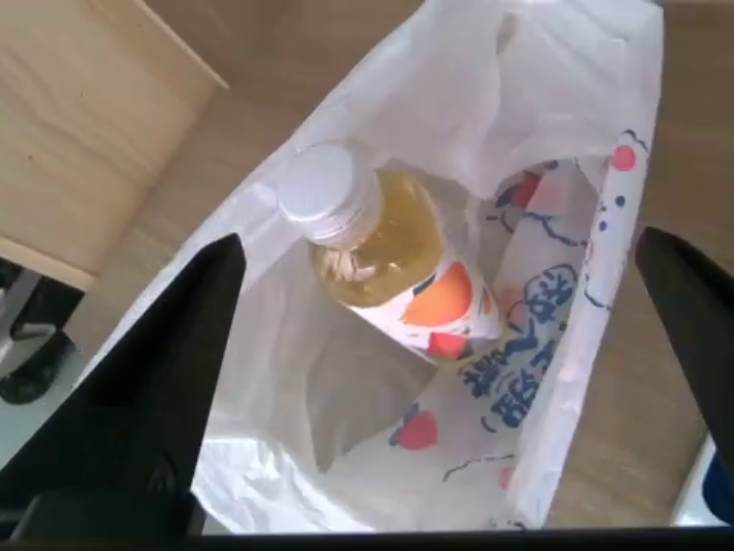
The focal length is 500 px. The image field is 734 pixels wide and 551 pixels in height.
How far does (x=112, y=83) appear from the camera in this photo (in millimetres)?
526

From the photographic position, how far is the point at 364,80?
23.6 cm

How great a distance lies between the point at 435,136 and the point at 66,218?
446mm

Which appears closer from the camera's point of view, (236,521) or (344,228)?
(344,228)

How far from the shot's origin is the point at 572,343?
0.216 meters

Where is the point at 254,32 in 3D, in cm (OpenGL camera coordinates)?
(-12.8, 28.0, -58.3)

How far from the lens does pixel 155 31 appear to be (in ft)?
1.739

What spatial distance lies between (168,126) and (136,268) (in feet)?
0.547

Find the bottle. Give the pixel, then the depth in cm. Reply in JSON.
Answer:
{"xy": [387, 262], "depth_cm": 21.3}

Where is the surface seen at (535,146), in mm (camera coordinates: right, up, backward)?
(106, 81, -306)

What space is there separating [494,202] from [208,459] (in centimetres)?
23.4

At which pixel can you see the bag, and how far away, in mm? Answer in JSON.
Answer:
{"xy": [583, 138], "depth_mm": 282}

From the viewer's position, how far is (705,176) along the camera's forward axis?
29.7 centimetres

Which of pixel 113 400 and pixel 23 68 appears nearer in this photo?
pixel 113 400

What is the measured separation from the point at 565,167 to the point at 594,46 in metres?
0.092

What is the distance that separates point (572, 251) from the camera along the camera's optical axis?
299 millimetres

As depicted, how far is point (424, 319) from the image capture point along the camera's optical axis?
249 mm

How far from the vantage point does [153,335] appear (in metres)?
0.089

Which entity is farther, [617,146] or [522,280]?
[522,280]
